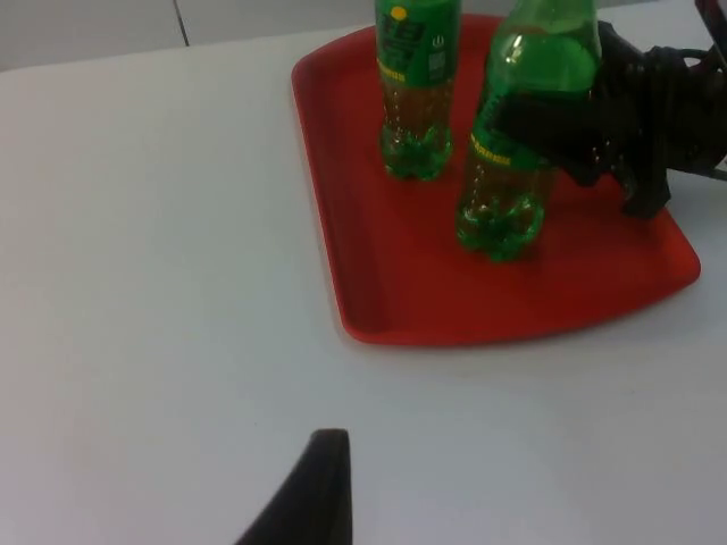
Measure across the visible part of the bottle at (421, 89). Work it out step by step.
Real span ≈ 5.2 cm
Edges: (382, 89), (452, 89)
Span in the image = 452 - 382 = 70 px
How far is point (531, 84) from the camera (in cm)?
39.0
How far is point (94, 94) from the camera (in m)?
0.675
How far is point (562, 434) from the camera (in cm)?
42.8
